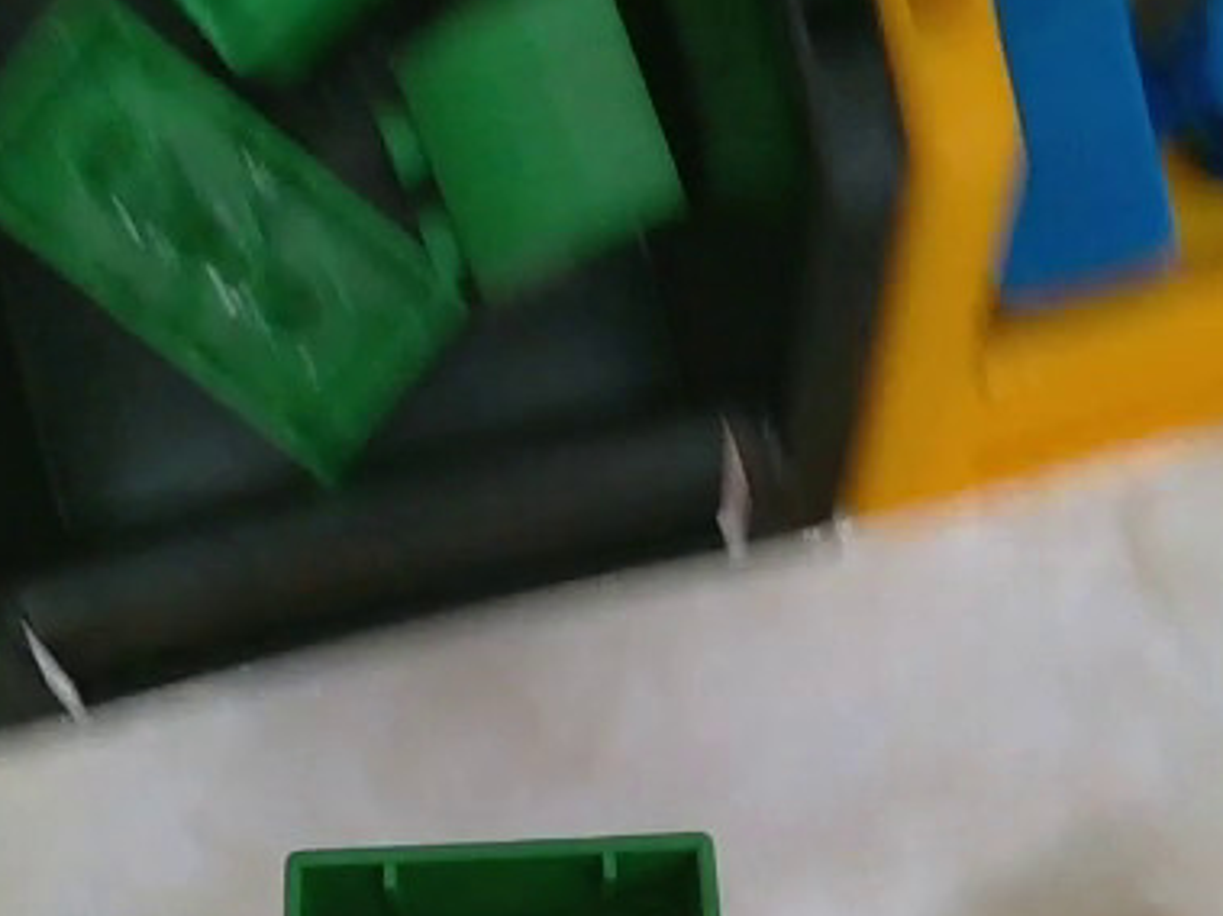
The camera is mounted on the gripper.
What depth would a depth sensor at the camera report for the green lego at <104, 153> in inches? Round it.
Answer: Somewhere near 7 in.
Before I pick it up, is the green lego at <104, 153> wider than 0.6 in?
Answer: Yes
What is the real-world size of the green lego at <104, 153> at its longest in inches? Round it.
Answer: Approximately 3 in.
